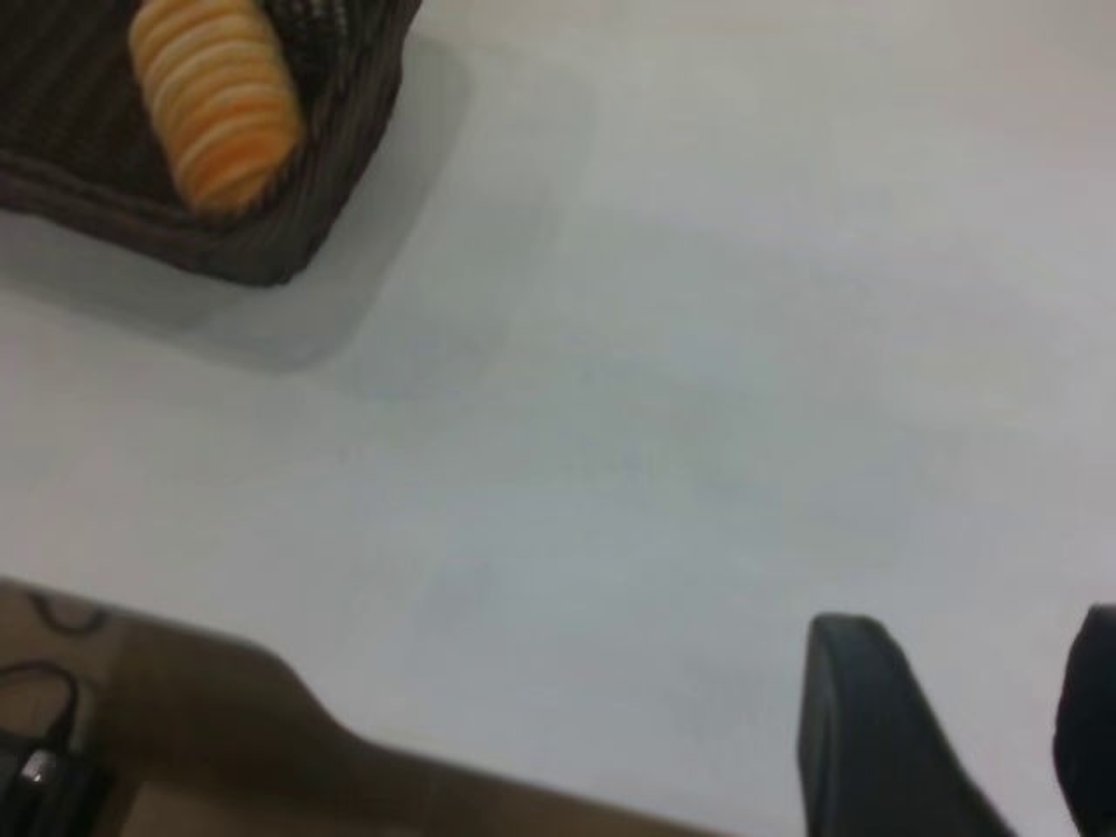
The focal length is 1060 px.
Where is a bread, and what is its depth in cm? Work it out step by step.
Pixel: (206, 56)
Edge pixels: (152, 119), (288, 72)
Span in the image = √((288 - 152)² + (119 - 72)²) = 144 px
Actual span ≈ 6.0 cm
Distance from the camera = focal length × actual span / span in the image = 1060 × 6.0 / 144 = 44.2 cm
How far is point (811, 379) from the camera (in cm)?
46.5
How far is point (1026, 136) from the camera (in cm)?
51.8
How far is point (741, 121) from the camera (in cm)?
52.1
